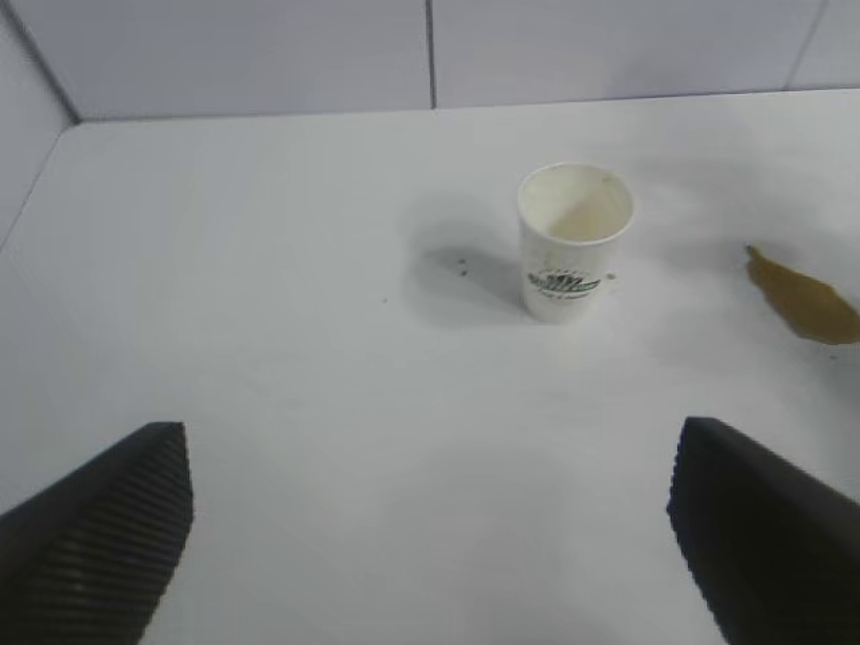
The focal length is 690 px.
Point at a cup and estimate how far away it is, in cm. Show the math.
Location: (574, 207)
Opposite edges: (575, 164), (575, 319)
Span in pixels = 319 - 164 = 155 px
Real span ≈ 12.5 cm
Distance from the camera = focal length * real span / span in pixels = 690 * 12.5 / 155 = 55.6 cm
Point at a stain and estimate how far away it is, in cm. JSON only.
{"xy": [804, 301], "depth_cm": 59.4}
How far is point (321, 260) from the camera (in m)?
0.634
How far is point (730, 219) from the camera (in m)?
0.660
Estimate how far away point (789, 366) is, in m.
0.553
